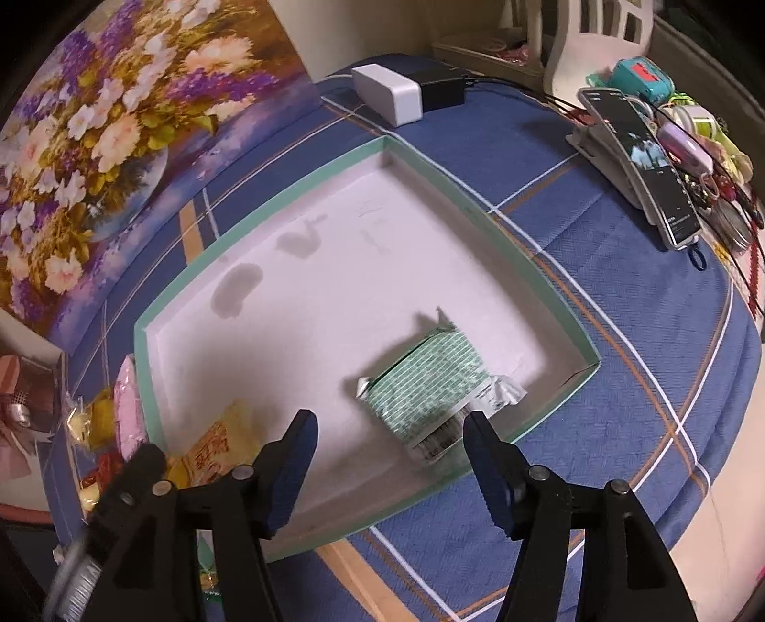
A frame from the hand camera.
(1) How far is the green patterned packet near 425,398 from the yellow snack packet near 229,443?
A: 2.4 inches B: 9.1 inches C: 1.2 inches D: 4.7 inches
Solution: D
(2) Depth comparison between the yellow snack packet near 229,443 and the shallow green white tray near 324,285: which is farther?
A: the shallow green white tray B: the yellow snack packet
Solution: A
